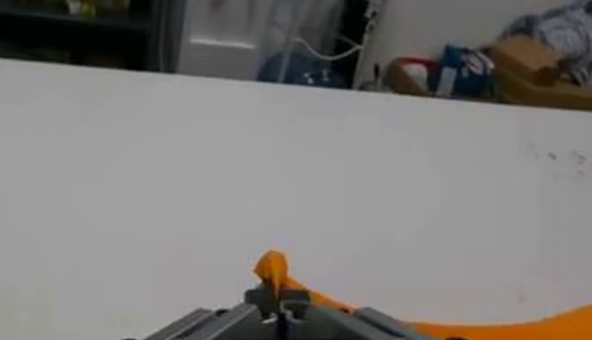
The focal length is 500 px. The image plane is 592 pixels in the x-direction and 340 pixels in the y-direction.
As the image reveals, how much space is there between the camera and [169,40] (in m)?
1.692

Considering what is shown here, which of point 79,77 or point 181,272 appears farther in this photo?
point 79,77

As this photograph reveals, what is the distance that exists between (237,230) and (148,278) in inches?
3.51

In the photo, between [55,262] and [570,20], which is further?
[570,20]

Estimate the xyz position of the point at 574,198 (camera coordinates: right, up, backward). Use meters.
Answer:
(0.324, -0.034, -0.607)

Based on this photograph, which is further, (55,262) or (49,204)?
(49,204)

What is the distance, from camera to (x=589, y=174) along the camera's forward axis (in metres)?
0.679

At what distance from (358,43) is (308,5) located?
288 mm

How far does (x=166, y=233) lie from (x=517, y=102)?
2240 mm

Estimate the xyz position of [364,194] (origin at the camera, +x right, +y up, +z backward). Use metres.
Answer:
(0.066, -0.024, -0.493)

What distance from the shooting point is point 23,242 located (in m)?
0.323

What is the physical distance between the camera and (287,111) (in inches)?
23.68

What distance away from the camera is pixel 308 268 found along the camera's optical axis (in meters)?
0.383

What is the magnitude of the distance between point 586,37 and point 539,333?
252.7cm

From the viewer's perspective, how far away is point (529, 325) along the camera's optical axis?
36.9cm

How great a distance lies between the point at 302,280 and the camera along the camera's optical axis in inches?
14.57

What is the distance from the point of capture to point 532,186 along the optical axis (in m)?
0.604
